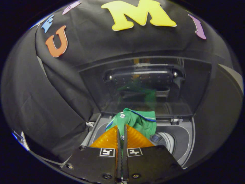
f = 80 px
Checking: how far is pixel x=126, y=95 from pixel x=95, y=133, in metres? 0.210
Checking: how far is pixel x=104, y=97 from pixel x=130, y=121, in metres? 0.143
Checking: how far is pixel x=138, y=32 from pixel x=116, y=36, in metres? 0.123
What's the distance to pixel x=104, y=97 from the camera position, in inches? 10.2
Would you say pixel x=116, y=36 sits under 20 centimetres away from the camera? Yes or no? No
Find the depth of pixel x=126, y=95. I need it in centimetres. 23.1
